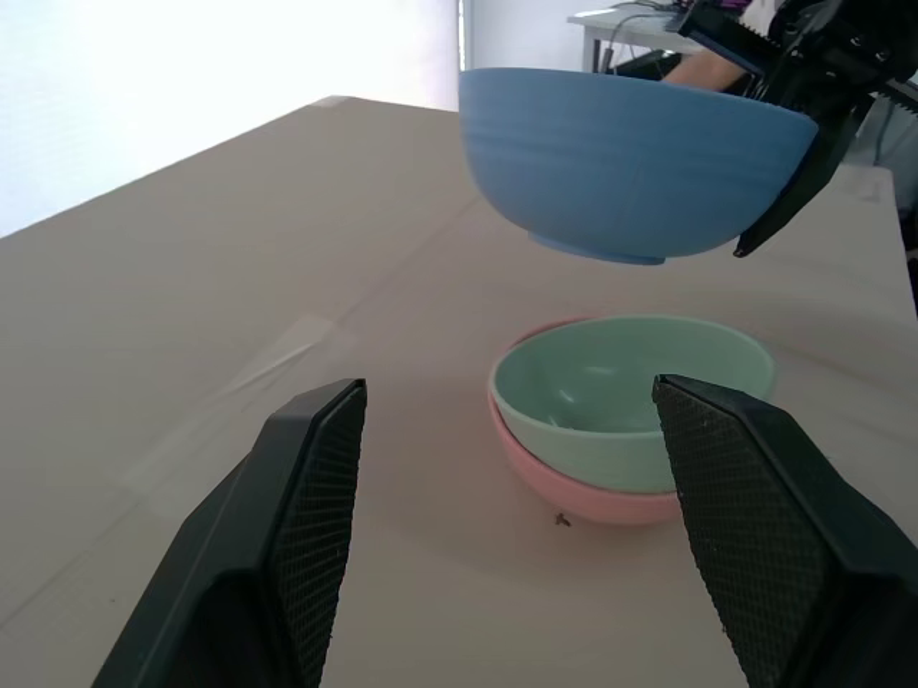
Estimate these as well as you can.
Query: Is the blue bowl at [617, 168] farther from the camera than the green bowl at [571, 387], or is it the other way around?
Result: the green bowl
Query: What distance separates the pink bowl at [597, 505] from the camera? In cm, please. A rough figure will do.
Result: 24 centimetres
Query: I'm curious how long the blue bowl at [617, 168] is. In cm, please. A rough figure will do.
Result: 12 centimetres
